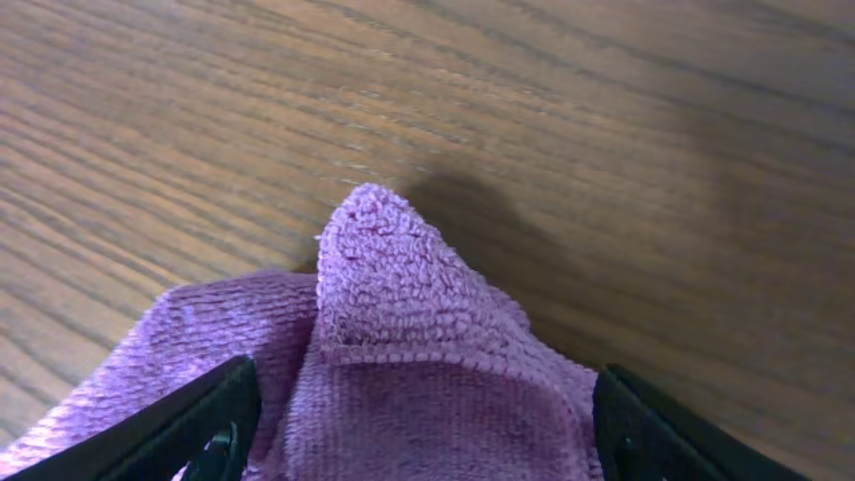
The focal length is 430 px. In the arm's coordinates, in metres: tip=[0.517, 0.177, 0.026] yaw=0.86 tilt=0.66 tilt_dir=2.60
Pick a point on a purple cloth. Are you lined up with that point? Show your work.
Purple cloth: pixel (417, 389)
Where the gripper would land, going straight down: (422, 397)
Error right in the picture ≈ 0.000 m
Error up in the picture ≈ 0.003 m
Picture right, in the arm's axes = (cos(yaw), sin(yaw)) = (cos(0.86), sin(0.86)) = (0.652, 0.758)
Picture up, in the arm's axes = (-sin(yaw), cos(yaw)) = (-0.758, 0.652)
Move = error right × picture right + error up × picture up = 0.000 × (0.652, 0.758) + 0.003 × (-0.758, 0.652) = (-0.002, 0.002) m
Goal = tip + move = (0.517, 0.177) + (-0.002, 0.002) = (0.515, 0.179) m
Distance to move = √((-0.002)² + 0.002²) = 0.003 m
Lined up (within 0.02 m)? 0.003 < 0.02, so yes
